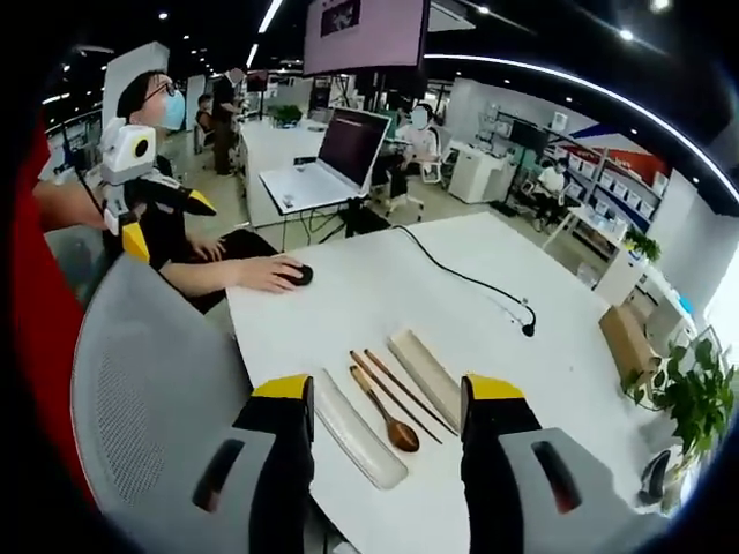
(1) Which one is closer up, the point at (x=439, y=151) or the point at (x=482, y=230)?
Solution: the point at (x=482, y=230)
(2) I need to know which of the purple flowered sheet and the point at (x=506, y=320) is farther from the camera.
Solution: purple flowered sheet not visible
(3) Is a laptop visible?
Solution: yes
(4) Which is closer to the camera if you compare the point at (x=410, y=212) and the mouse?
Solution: the mouse
